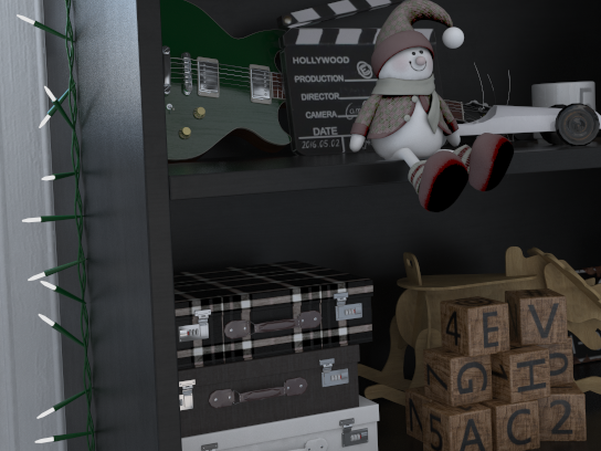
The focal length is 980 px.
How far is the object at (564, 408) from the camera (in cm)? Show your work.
Endpoints: (575, 382), (575, 440)
Actual size ≈ 6.2 cm
Size in pixels = 440 - 382 = 58 px
Depth = focal length * actual size / size in pixels = 980 * 6.2 / 58 = 104.8 cm
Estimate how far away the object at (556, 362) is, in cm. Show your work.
Endpoints: (565, 338), (565, 387)
Actual size ≈ 5.2 cm
Size in pixels = 387 - 338 = 49 px
Depth = focal length * actual size / size in pixels = 980 * 5.2 / 49 = 104.0 cm
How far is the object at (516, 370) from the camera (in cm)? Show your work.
Endpoints: (492, 374), (549, 374)
Actual size ≈ 6.0 cm
Size in pixels = 549 - 492 = 57 px
Depth = focal length * actual size / size in pixels = 980 * 6.0 / 57 = 103.2 cm
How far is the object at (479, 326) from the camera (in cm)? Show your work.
Endpoints: (440, 326), (508, 326)
Actual size ≈ 7.0 cm
Size in pixels = 508 - 440 = 68 px
Depth = focal length * actual size / size in pixels = 980 * 7.0 / 68 = 100.9 cm
